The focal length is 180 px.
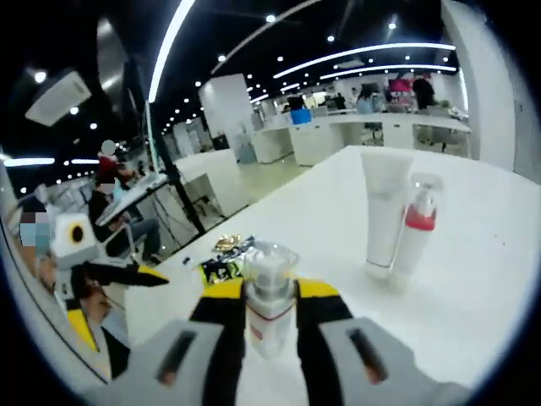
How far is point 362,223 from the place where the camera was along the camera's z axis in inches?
13.39

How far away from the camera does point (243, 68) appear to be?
3.88 meters

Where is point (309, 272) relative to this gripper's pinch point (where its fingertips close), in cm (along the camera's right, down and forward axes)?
(5.3, 6.5, 14.9)

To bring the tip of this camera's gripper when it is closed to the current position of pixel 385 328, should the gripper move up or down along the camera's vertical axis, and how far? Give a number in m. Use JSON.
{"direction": "down", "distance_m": 0.108}

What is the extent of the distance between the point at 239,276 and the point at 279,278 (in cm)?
24.5

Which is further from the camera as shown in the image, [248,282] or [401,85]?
[401,85]

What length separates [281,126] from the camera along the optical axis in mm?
3008

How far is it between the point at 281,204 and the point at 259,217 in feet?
0.26

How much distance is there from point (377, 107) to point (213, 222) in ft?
13.08

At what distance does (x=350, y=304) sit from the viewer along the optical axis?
200mm

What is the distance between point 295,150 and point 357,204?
272.8 centimetres

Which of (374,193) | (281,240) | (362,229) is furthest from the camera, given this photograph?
(281,240)

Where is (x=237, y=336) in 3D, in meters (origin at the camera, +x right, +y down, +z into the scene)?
(-0.015, 0.060, 0.060)

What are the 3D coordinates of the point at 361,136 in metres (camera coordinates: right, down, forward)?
(1.749, -1.252, 2.974)

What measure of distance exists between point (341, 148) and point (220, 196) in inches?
77.13

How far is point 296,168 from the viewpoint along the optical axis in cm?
306.6

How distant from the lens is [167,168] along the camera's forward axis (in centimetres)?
60.1

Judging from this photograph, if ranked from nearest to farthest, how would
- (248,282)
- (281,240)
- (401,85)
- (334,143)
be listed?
(248,282)
(281,240)
(334,143)
(401,85)

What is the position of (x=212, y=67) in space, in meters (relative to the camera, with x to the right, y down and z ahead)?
(-1.419, -3.227, 3.206)

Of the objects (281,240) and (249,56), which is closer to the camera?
(281,240)

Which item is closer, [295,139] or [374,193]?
[374,193]

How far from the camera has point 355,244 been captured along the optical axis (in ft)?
0.98

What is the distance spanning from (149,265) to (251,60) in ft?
15.84

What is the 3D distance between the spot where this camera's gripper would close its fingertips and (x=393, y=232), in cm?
13.2

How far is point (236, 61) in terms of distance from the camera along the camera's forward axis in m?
3.33

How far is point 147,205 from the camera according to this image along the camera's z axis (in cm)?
144.3

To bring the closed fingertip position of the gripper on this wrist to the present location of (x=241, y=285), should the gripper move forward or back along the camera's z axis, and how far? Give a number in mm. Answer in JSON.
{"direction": "back", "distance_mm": 30}
